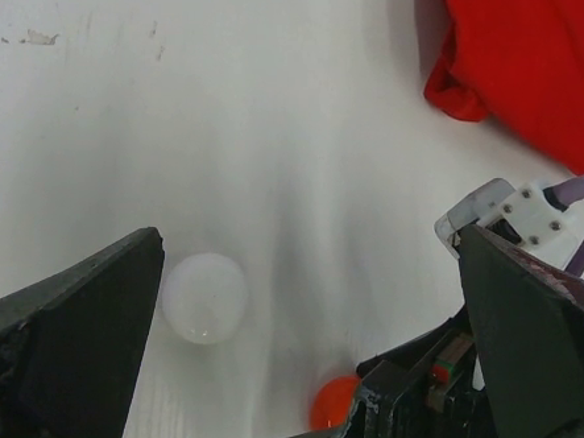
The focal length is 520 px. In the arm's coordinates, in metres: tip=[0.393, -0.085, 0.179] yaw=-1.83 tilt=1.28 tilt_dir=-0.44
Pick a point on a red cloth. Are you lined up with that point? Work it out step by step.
Red cloth: pixel (538, 52)
Going straight down, the gripper lands at: (159, 296)
Gap right in the picture ~ 0.277 m
Gap up in the picture ~ 0.206 m
Picture right, in the arm's axes = (cos(yaw), sin(yaw)) = (cos(-1.83), sin(-1.83)) = (-0.256, -0.967)
Picture up, in the arm's axes = (-sin(yaw), cos(yaw)) = (0.967, -0.256)
Move = gap right * picture right + gap up * picture up = 0.277 * (-0.256, -0.967) + 0.206 * (0.967, -0.256) = (0.128, -0.321) m
New position = tip + move = (0.393, -0.085) + (0.128, -0.321) = (0.521, -0.406) m
Distance to move = sqrt(0.128**2 + (-0.321)**2) = 0.346 m
Lined up (within 0.02 m)? 0.346 >= 0.02, so no
